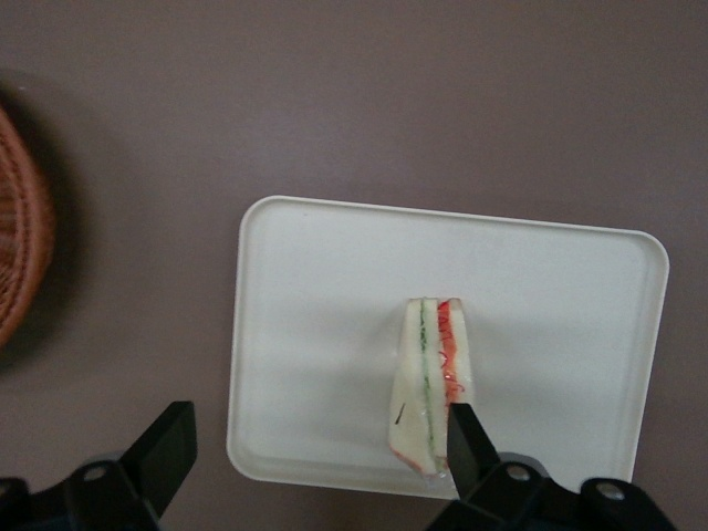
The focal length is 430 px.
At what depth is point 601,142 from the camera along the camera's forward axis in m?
0.373

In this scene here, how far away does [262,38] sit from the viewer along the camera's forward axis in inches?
14.59

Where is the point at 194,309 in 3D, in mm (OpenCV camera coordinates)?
(-151, 35, 396)

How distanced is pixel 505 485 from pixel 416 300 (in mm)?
279

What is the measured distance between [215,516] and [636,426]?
41.1cm

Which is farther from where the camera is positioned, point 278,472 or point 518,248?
point 278,472

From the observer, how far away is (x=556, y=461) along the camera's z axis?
1.318ft

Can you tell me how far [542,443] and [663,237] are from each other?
0.216 meters

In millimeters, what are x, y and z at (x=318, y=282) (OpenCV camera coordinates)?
(-35, 10, 389)

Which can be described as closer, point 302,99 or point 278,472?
point 302,99

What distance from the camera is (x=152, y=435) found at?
123 millimetres

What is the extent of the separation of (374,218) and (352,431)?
200 mm

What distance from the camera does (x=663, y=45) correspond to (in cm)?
36.4

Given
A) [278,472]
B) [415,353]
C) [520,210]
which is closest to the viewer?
[415,353]

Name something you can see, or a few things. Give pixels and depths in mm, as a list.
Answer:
- basket [21, 221]: 330 mm
- sandwich [434, 382]: 351 mm
- tray [333, 331]: 394 mm

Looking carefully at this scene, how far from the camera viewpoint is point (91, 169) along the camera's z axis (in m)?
0.384

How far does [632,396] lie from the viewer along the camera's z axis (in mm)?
394

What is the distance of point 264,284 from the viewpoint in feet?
1.279
